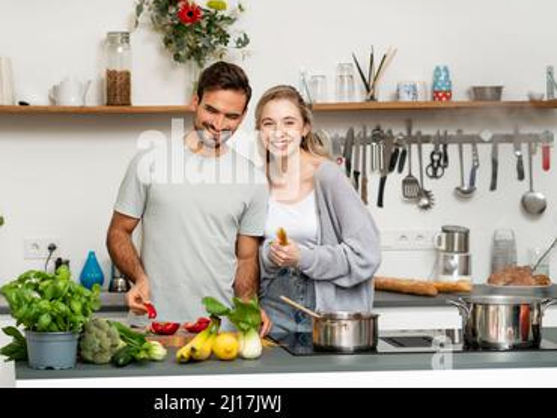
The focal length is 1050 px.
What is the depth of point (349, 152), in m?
4.840
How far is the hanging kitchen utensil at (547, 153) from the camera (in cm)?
490.6
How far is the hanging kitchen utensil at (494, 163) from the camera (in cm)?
489.8
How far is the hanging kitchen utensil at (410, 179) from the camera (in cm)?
489.1
